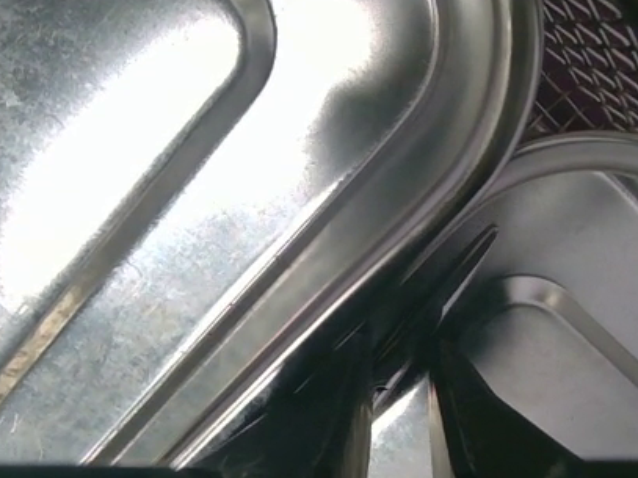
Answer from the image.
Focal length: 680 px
1. How far does the camera sit from the point at (101,406)?
Approx. 16.0 centimetres.
2. How far does the camera sit from the point at (57,221)?
Approx. 14.5 centimetres.
3. How far does the camera sit from the point at (398,166)?
Approx. 12.9 centimetres.
